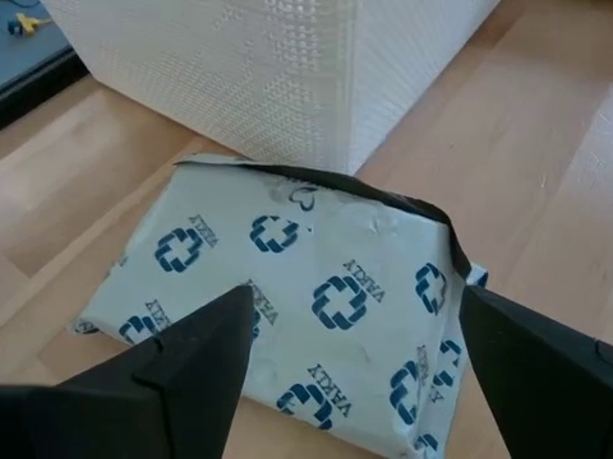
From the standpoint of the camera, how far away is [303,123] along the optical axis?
23.5 cm

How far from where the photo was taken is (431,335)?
0.597 ft

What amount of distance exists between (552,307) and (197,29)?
244 mm

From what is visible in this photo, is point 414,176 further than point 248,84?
Yes

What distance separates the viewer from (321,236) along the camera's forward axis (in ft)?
0.664

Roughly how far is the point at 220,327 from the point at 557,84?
0.356m

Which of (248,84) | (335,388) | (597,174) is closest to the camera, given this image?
(335,388)

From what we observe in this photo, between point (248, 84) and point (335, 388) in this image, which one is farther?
point (248, 84)

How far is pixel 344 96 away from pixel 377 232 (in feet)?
0.238

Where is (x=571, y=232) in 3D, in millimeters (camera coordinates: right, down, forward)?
(161, 2, 249)

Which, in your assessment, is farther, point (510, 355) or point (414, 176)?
point (414, 176)

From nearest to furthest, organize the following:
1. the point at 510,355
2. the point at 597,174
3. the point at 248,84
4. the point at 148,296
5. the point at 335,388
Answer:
the point at 510,355 → the point at 335,388 → the point at 148,296 → the point at 248,84 → the point at 597,174

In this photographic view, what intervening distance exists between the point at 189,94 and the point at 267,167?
0.099 m

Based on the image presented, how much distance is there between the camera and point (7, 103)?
339mm

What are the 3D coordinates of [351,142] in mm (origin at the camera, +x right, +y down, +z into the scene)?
(27, -52, 247)

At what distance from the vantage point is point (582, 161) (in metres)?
0.281

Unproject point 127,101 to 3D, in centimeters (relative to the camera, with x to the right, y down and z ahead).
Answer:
(-15.2, -10.8, 34.9)

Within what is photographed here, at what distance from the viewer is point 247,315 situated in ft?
0.320

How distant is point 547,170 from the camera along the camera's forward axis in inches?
10.97

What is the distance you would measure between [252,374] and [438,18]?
0.787 feet

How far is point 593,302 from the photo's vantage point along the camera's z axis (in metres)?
0.223

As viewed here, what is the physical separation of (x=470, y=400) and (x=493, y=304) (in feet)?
0.435

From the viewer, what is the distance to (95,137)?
0.328 meters
